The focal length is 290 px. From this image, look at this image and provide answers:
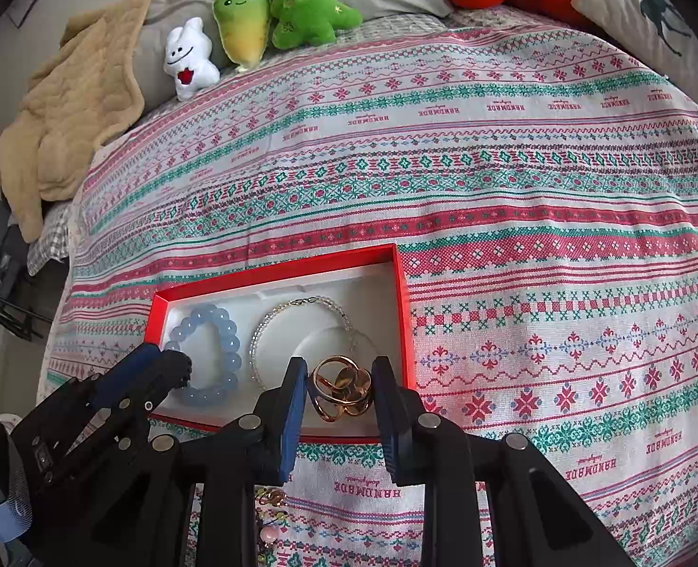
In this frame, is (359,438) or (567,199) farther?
(567,199)

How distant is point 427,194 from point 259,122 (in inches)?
9.10

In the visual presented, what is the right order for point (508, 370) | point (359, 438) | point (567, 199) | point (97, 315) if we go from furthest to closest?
point (97, 315) → point (567, 199) → point (508, 370) → point (359, 438)

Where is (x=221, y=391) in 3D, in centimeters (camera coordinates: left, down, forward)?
(7.5, 6.4, 15.3)

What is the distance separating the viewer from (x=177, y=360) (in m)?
0.146

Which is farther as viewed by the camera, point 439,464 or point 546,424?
point 546,424

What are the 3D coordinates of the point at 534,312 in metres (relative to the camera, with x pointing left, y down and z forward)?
(-0.112, 0.017, 0.151)

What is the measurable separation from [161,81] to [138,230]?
0.523 m

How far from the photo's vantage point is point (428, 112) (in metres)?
0.247

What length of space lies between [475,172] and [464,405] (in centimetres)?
17.5

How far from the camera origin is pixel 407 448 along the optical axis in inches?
2.77

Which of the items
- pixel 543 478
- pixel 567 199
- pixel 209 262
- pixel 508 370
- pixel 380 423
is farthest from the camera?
pixel 209 262

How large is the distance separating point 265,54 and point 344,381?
2.077 ft

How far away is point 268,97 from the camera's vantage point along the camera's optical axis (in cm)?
30.4

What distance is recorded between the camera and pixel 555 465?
0.112 m

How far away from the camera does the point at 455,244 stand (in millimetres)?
188

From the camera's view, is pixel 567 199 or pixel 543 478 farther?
pixel 567 199

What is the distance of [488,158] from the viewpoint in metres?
0.210

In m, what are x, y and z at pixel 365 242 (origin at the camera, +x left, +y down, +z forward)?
(-0.012, -0.030, 0.211)

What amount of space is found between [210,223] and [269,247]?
83 mm

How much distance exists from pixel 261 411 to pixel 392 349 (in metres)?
0.073

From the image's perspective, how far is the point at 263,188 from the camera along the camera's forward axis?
0.805ft

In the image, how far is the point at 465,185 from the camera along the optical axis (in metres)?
0.206
